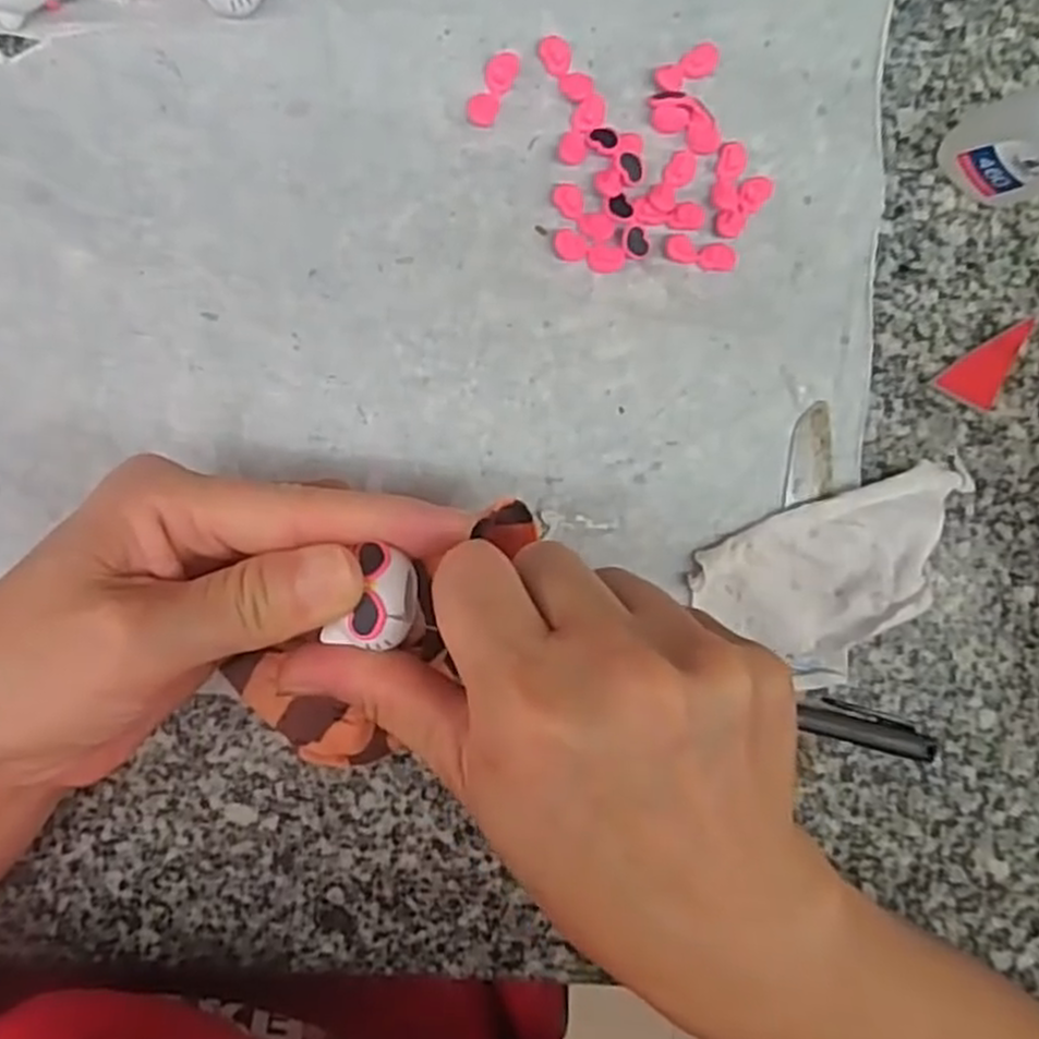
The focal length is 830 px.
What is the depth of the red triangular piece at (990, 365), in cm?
29.8
